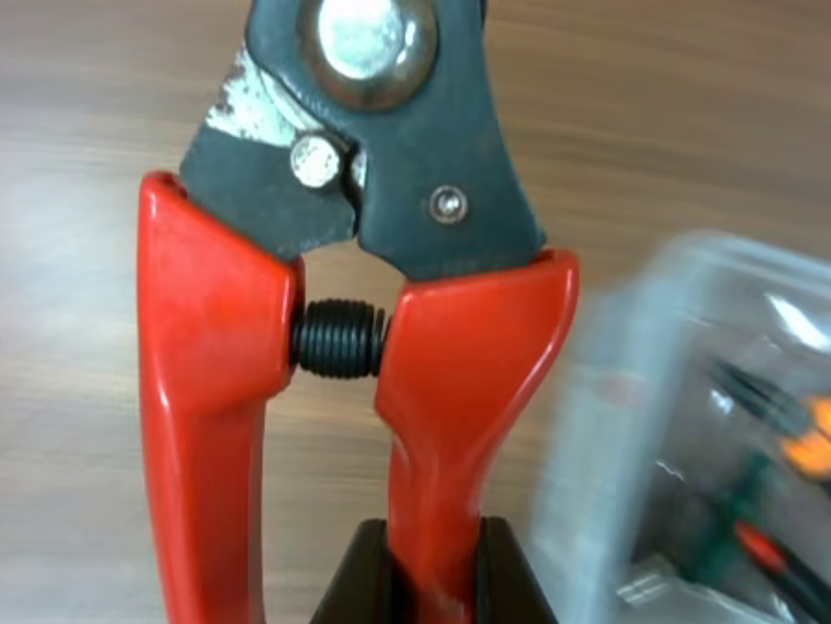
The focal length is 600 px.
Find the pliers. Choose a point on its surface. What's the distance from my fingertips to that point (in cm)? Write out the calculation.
Where the fingertips would meet: at (434, 547), depth ≈ 9.5 cm
Pliers: at (347, 150), depth ≈ 6.3 cm
Ahead = object depth - fingertip depth = 6.3 - 9.5 = -3.2 cm
Right of the fingertips ≈ -0.9 cm
Down from the fingertips ≈ -5.3 cm
Distance = sqrt(ahead^2 + right^2 + down^2) = sqrt((-3.2)^2 + (-0.9)^2 + (-5.3)^2) = 6.3 cm
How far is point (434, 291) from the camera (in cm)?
6.6
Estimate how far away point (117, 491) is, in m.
0.27
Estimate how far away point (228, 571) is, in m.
0.08
